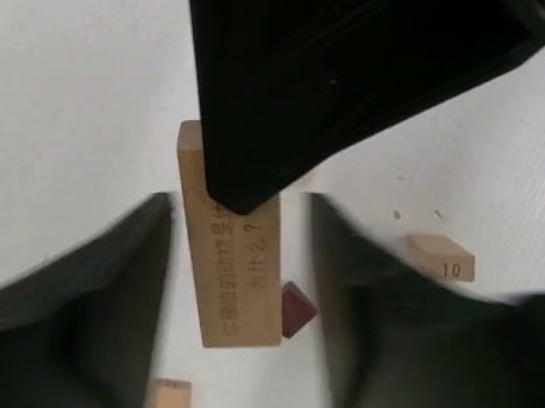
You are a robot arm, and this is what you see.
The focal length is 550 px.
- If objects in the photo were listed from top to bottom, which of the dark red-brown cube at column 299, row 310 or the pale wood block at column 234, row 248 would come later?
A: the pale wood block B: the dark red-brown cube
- B
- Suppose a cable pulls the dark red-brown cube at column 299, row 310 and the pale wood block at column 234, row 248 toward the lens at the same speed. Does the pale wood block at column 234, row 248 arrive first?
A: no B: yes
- B
